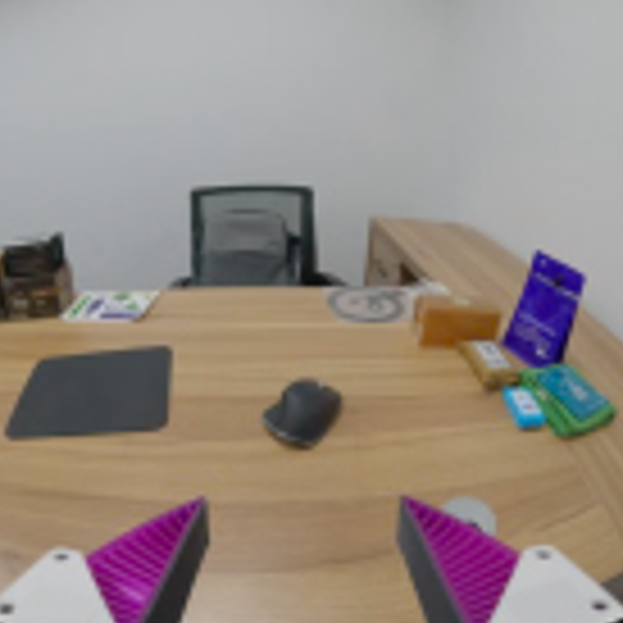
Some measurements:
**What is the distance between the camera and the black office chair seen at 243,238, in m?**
Close to 1.224 m.

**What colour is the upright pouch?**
Purple-blue

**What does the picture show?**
A gripper with open jaws faces a wooden desk with a computer mouse, a mouse mat, some packets and other small items, with an office chair behind it.

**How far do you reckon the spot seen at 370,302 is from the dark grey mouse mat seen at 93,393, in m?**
The distance is about 0.574 m.

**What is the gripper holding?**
The gripper isn't holding anything.

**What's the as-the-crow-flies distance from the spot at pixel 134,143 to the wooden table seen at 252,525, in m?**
Around 1.891 m, point to point.

